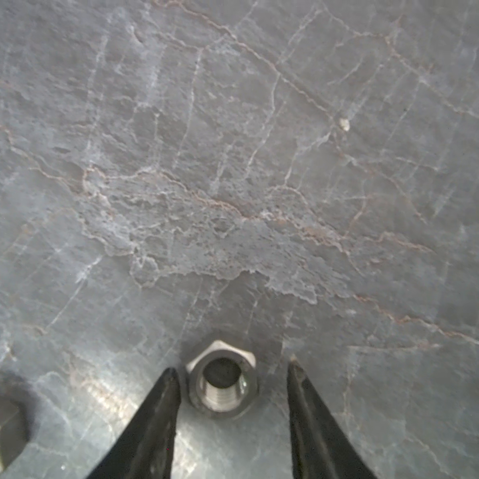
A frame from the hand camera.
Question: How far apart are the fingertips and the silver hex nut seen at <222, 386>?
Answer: Estimated at 0.010 metres.

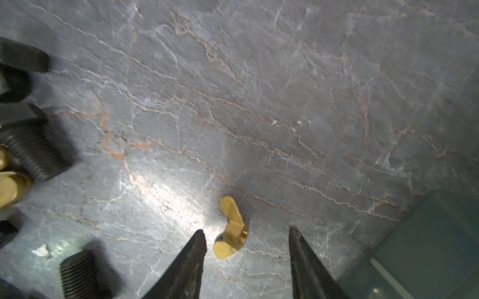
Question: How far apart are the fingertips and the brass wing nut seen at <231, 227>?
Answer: Estimated at 0.017 metres.

